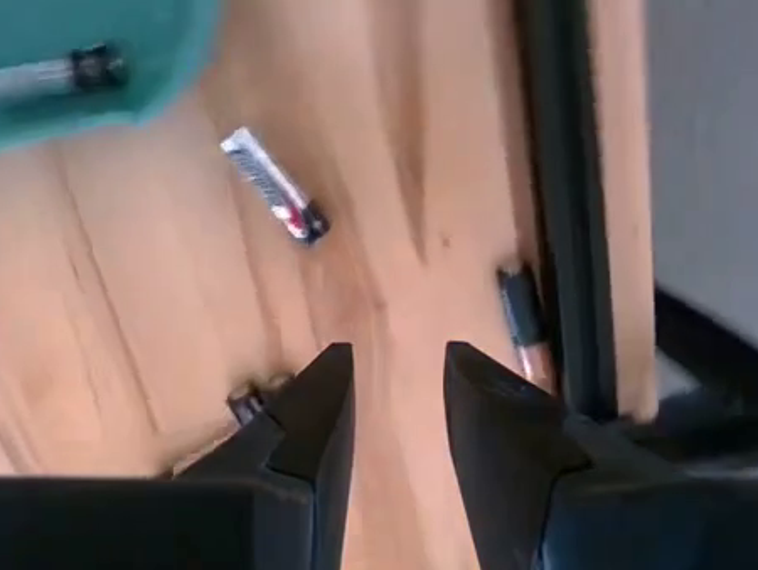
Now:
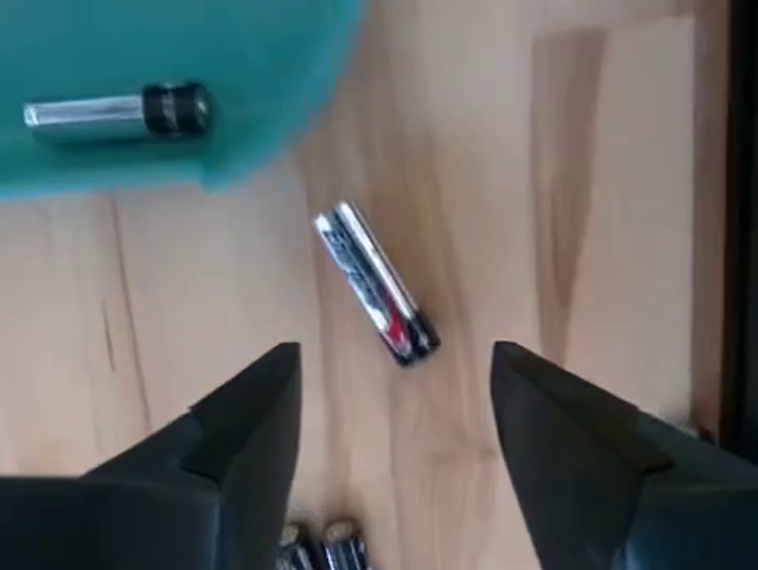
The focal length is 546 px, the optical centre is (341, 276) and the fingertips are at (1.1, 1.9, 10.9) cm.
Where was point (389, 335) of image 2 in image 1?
[291, 224]
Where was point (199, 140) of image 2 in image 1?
[118, 90]
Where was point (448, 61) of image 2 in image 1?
[305, 5]
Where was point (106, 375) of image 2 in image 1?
[78, 296]
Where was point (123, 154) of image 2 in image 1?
[59, 108]
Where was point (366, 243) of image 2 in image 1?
[264, 157]
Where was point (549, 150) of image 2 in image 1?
[390, 70]
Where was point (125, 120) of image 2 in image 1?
[56, 79]
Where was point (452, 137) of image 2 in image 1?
[316, 65]
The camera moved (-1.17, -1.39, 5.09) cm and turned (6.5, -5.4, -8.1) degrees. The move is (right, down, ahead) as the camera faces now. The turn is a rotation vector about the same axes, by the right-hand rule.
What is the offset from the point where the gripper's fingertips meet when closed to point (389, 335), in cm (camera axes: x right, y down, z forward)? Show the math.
Match in image 1: (291, 224)
Lens distortion: small
Without the rotation = (291, 224) rotated by (-6.5, 5.4, 8.1) degrees = (346, 283)
Shift in y = 283 - 335 = -52 px
Pixels from centre = 283 - 276 = 7 px
Depth = (focal length × move down - pixels from centre × move ahead) / shift = (546 × (-1.39) - 7 × 5.09) / (-52) = (-758.94 - 35.63) / (-52) = -794.57 / (-52) = 15.3 cm
Right of the camera = (x - centre x) × depth / focal length = (389 - 341) × 15.3 / 546 = 1.3 cm
Down from the camera = (y - centre y) × depth / focal length = (335 - 276) × 15.3 / 546 = 1.7 cm
From the fingertips = (right, down, depth) - fingertips = (1.3, 1.7, 15.3) - (1.1, 1.9, 10.9) = (0.2, -0.2, 4.4) cm
Between the fingers? no
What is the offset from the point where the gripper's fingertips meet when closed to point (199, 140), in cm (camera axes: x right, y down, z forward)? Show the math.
Match in image 1: (118, 90)
Lens distortion: small
Without the rotation = (118, 90) rotated by (-6.5, 5.4, 8.1) degrees = (204, 137)
Shift in x = 204 - 199 = 5 px, too small to triangulate
Estimated depth ≈ 15.1 cm
Right of the camera = (x - centre x) × depth / focal length = (199 - 341) × 15.1 / 546 = -3.9 cm
Down from the camera = (y - centre y) × depth / focal length = (140 - 276) × 15.1 / 546 = -3.8 cm
From the fingertips = (right, down, depth) - fingertips = (-3.9, -3.8, 15.1) - (1.1, 1.9, 10.9) = (-5.0, -5.7, 4.2) cm
Between the fingers? no
